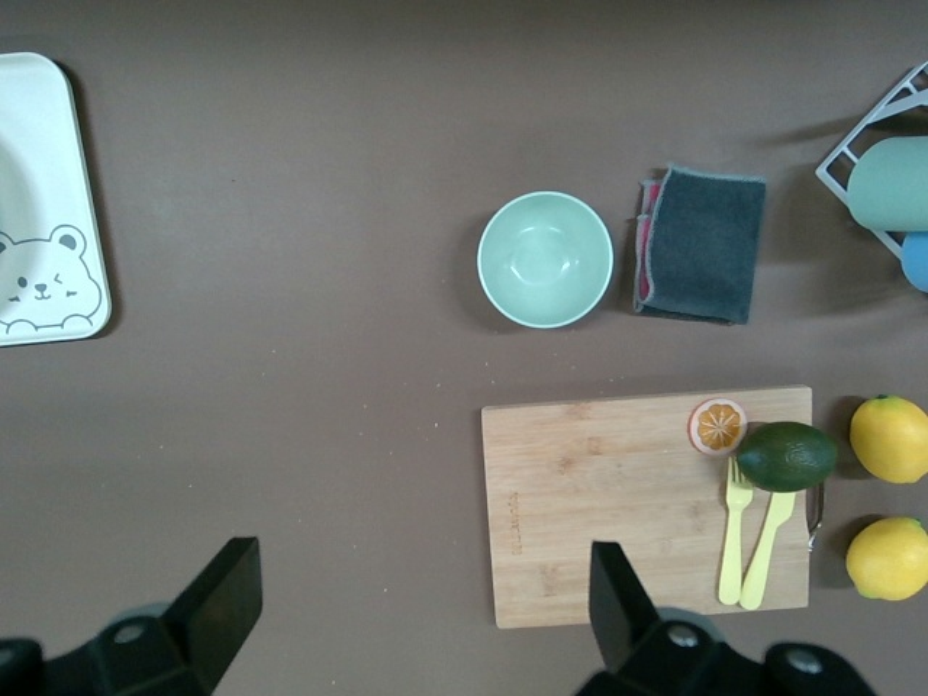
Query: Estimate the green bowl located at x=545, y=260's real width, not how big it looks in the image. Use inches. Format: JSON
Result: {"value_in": 4.7}
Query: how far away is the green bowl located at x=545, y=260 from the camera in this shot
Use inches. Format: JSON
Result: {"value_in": 21.1}
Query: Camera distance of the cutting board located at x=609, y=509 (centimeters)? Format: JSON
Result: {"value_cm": 56.8}
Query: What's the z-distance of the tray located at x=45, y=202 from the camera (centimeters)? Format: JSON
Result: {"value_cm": 54.0}
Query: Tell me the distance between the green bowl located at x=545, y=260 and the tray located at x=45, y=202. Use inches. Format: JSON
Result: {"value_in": 19.2}
